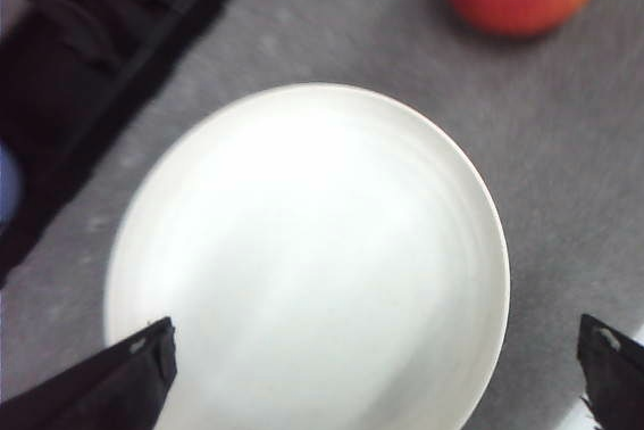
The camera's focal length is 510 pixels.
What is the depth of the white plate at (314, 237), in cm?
25.9
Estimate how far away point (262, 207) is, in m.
0.29
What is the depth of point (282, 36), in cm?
31.7
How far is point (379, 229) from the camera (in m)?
0.27
